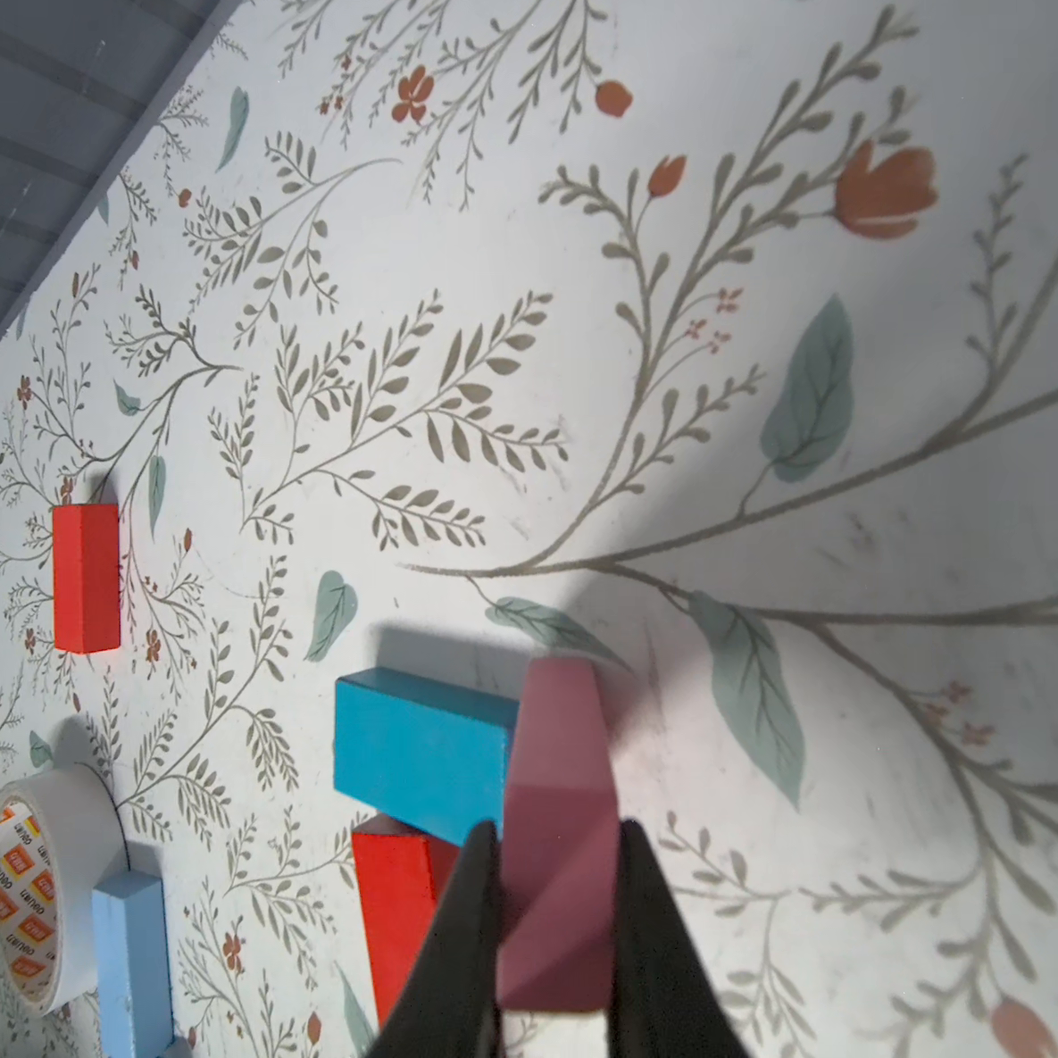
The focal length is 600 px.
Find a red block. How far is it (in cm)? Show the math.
Position in the image: (86, 524)
Edges: (53, 579), (118, 578)
Span in the image = sqrt((118 - 53)^2 + (579 - 578)^2) = 65 px
Real span ≈ 2.9 cm
Depth = focal length * real span / span in the image = 600 * 2.9 / 65 = 26.8 cm
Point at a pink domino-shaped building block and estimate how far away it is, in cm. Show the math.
Position in the image: (562, 799)
Edges: (503, 832), (618, 837)
Span in the image = sqrt((618 - 503)^2 + (837 - 832)^2) = 115 px
Real span ≈ 1.6 cm
Depth = focal length * real span / span in the image = 600 * 1.6 / 115 = 8.3 cm
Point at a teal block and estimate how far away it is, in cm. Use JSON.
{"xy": [420, 732], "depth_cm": 14.6}
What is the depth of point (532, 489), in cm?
14.7
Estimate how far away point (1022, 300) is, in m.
0.10
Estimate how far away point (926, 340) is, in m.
0.10
